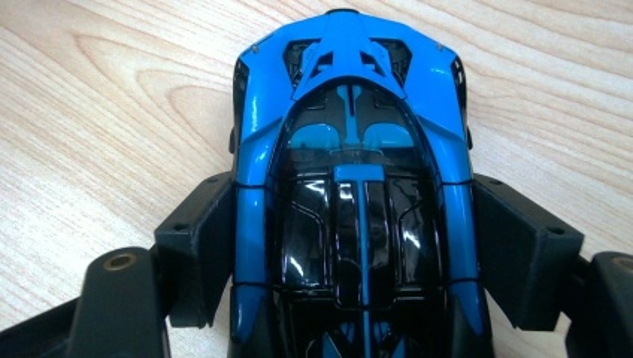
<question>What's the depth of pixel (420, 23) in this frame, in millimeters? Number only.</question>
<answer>125</answer>
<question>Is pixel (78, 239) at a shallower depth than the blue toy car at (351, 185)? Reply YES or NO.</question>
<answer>NO.</answer>
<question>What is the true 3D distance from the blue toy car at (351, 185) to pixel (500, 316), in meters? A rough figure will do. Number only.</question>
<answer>0.06</answer>
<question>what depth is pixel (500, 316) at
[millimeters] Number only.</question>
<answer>94</answer>
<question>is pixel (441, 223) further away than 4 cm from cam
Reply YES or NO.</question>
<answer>YES.</answer>
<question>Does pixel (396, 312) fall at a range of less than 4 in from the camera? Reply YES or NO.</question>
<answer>YES.</answer>
